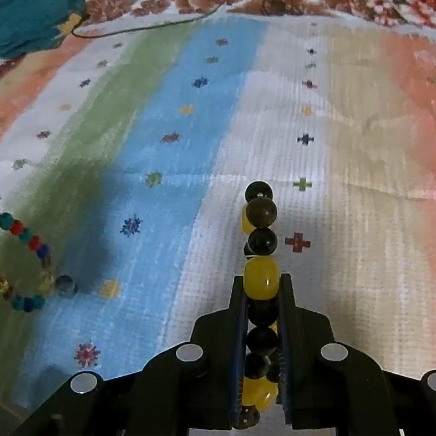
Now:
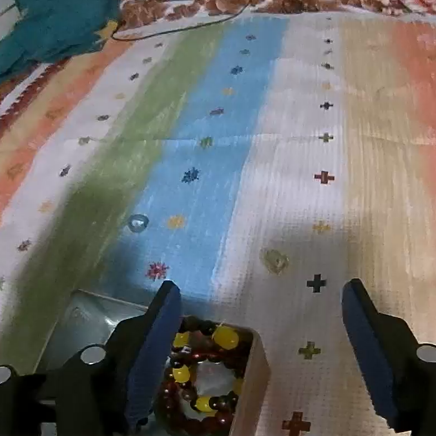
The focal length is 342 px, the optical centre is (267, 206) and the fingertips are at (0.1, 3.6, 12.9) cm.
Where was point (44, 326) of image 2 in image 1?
out of view
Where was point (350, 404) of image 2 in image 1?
out of view
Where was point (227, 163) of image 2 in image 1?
[176, 212]
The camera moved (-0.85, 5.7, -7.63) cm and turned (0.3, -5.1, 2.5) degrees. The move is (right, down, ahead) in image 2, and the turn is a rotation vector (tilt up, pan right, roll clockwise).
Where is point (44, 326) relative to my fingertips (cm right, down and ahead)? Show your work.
Match in image 1: out of view, so can't triangulate
Estimated depth ≈ 25.6 cm
Right of the camera ≈ -21.0 cm
Down from the camera ≈ 11.3 cm
Offset = (right, down, depth) - fingertips = (-21.0, 11.3, 25.6) - (0.1, 3.6, 12.9) = (-21.1, 7.7, 12.7) cm
Would the fingertips close on that exact spot? no
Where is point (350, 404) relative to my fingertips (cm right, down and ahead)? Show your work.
Match in image 1: out of view, so can't triangulate
Estimated depth ≈ 19.9 cm
Right of the camera ≈ 5.6 cm
Down from the camera ≈ 13.5 cm
Offset = (right, down, depth) - fingertips = (5.6, 13.5, 19.9) - (0.1, 3.6, 12.9) = (5.5, 9.9, 7.0) cm
Would the fingertips close on that exact spot? no
